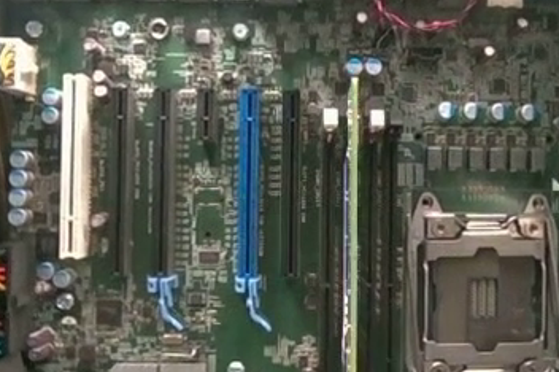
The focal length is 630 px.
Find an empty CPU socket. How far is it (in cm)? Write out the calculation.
Position in the image: (481, 291)
Edges: (407, 297), (551, 297)
Span in the image = 551 − 407 = 144 px
True span ≈ 7.2 cm
Depth = focal length × true span ÷ span in the image = 630 × 7.2 ÷ 144 = 31.5 cm
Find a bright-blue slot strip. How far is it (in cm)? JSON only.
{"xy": [246, 188], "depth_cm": 30.2}
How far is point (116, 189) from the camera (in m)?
0.30
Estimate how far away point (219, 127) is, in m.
0.31
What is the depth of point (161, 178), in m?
0.30
